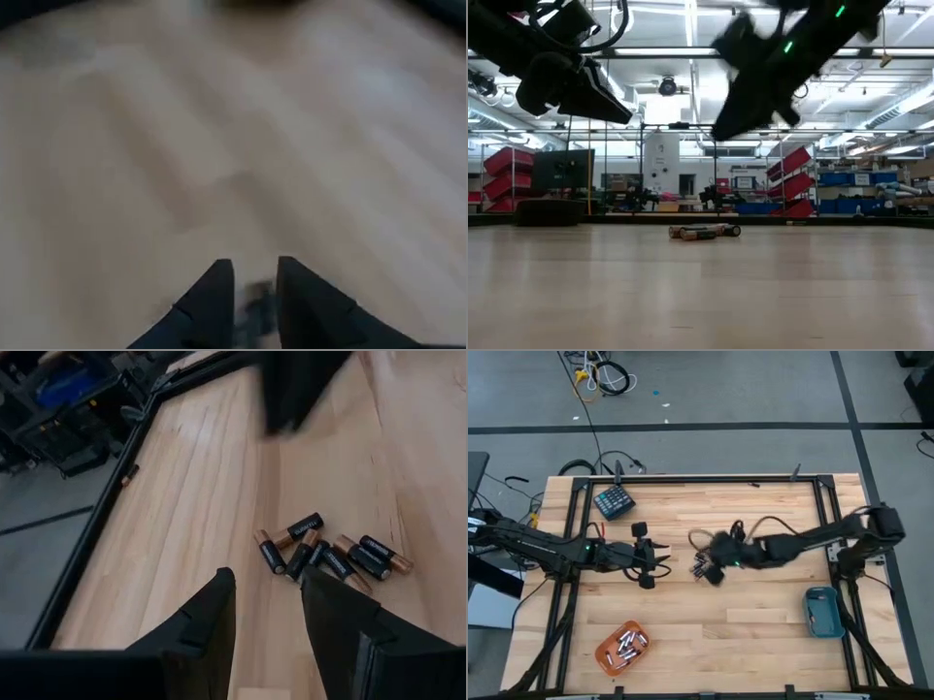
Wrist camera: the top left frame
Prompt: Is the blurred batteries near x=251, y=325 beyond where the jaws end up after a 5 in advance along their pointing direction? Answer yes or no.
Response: No

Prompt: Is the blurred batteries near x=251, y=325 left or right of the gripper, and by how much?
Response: About 0.5 in to the right.

